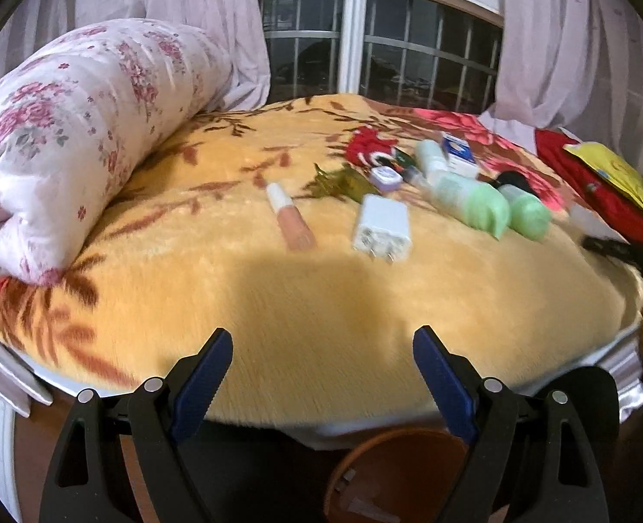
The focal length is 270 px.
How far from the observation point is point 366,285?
6.18 inches

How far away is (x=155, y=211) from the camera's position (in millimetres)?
208

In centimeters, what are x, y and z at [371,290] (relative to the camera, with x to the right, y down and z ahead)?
(2.9, 1.7, 15.4)

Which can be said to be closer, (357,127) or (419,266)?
(419,266)

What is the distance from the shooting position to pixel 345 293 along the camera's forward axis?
0.153 m

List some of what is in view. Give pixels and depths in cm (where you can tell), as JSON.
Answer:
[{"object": "yellow floral blanket", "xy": [279, 293], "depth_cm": 14.7}, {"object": "brown bin", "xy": [398, 486]}, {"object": "pink tube", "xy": [291, 217], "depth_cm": 19.6}, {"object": "small blue-and-white box", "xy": [459, 155], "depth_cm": 34.5}, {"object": "barred window", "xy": [366, 46]}, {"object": "white charger plug", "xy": [381, 228], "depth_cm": 17.7}]

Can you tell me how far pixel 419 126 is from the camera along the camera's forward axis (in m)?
0.539

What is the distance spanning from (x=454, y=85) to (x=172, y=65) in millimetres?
834

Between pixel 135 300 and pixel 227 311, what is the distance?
61 millimetres

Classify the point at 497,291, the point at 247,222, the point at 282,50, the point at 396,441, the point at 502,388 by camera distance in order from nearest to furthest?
1. the point at 502,388
2. the point at 497,291
3. the point at 247,222
4. the point at 396,441
5. the point at 282,50

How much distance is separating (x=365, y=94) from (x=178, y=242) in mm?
787

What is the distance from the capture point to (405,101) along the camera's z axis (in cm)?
72.6

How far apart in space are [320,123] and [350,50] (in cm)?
28.9

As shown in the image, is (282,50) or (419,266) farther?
(282,50)

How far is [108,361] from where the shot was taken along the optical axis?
0.114 metres

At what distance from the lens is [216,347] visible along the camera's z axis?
3.66 inches

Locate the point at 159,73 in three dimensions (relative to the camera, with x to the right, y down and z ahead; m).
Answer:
(-0.210, -0.242, 0.232)

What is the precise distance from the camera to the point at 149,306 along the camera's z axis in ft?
0.426
